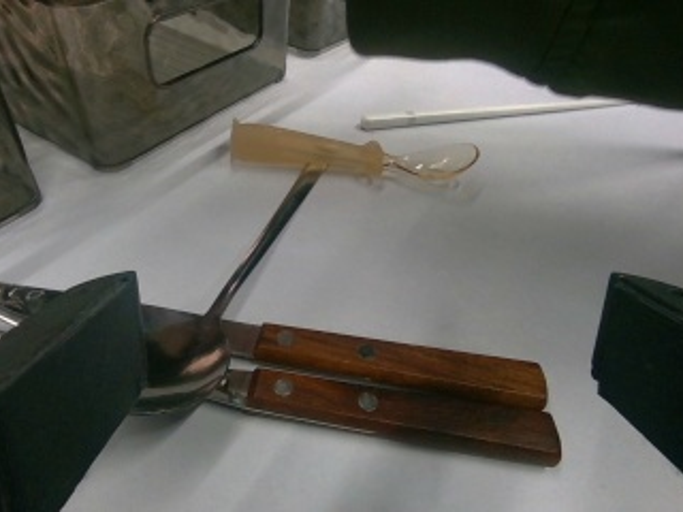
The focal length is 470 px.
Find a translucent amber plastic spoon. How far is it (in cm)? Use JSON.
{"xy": [267, 144], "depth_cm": 23.6}
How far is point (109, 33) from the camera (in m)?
0.186
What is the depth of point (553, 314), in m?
0.194
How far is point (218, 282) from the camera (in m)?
0.184
